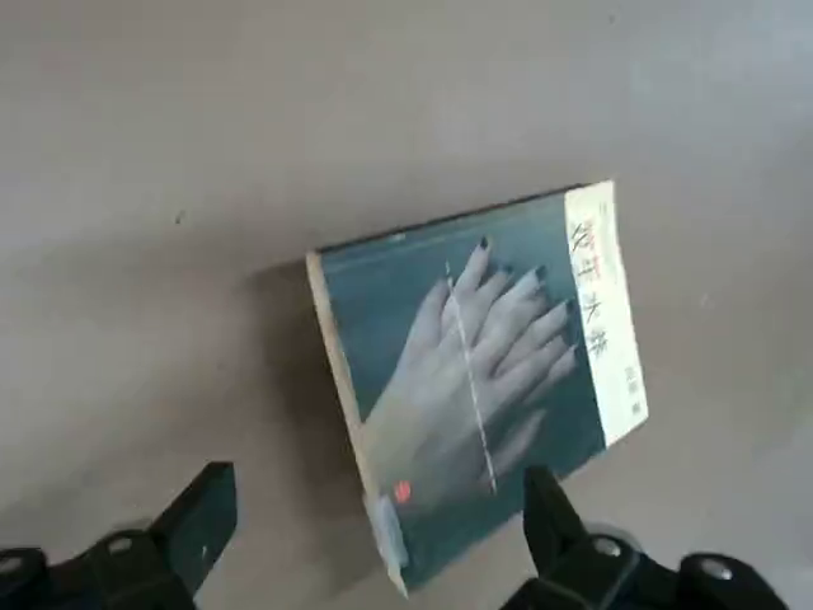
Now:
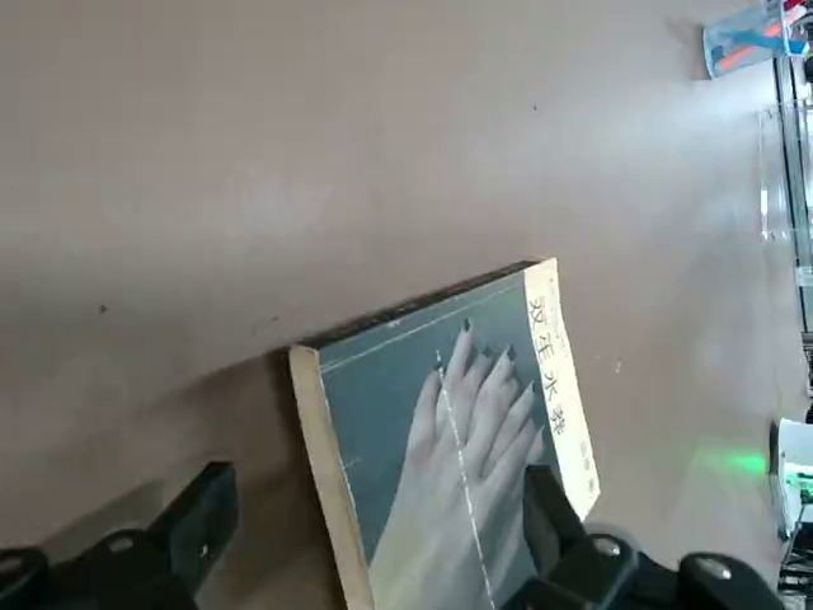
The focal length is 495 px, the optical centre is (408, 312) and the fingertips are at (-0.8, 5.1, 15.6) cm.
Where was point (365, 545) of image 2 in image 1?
[360, 406]
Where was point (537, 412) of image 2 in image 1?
[570, 330]
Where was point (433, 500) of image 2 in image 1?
[433, 387]
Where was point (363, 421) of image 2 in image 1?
[363, 313]
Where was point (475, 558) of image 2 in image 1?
[478, 444]
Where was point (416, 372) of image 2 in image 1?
[421, 279]
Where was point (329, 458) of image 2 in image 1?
[333, 338]
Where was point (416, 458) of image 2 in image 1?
[416, 350]
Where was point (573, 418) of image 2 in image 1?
[619, 342]
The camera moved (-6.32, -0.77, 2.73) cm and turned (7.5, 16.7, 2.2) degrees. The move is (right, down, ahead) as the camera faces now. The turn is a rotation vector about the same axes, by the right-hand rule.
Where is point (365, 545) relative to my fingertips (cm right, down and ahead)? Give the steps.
Same point in image 1: (360, 406)
Lens distortion: small
Corrected for the turn = (360, 406) rotated by (-7.5, -16.7, -2.2) degrees = (206, 491)
Shift in x = 206 - 365 = -159 px
Pixels from centre = 206 - 408 = -202 px
Depth = (focal length * move right - pixels from centre * move ahead) / shift = (495 * (-6.32) - (-202) * 2.73) / (-159) = (-3128.4 - (-551.46)) / (-159) = -2576.94 / (-159) = 16.2 cm
Right of the camera = (x - centre x) * depth / focal length = (365 - 408) * 16.2 / 495 = -1.4 cm
Down from the camera = (y - centre y) * depth / focal length = (545 - 312) * 16.2 / 495 = 7.6 cm
Offset = (right, down, depth) - fingertips = (-1.4, 7.6, 16.2) - (-0.8, 5.1, 15.6) = (-0.6, 2.5, 0.6) cm
Between the fingers? no
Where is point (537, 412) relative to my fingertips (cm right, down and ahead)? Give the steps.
Same point in image 1: (570, 330)
Lens distortion: small
Corrected for the turn = (570, 330) rotated by (-7.5, -16.7, -2.2) degrees = (423, 390)
Shift in x = 423 - 537 = -114 px
Pixels from centre = 423 - 408 = 15 px
Depth = (focal length * move right - pixels from centre * move ahead) / shift = (495 * (-6.32) - 15 * 2.73) / (-114) = (-3128.4 - 40.95) / (-114) = -3169.35 / (-114) = 27.8 cm
Right of the camera = (x - centre x) * depth / focal length = (537 - 408) * 27.8 / 495 = 7.2 cm
Down from the camera = (y - centre y) * depth / focal length = (412 - 312) * 27.8 / 495 = 5.6 cm
Offset = (right, down, depth) - fingertips = (7.2, 5.6, 27.8) - (-0.8, 5.1, 15.6) = (8.0, 0.5, 12.2) cm
Between the fingers? no
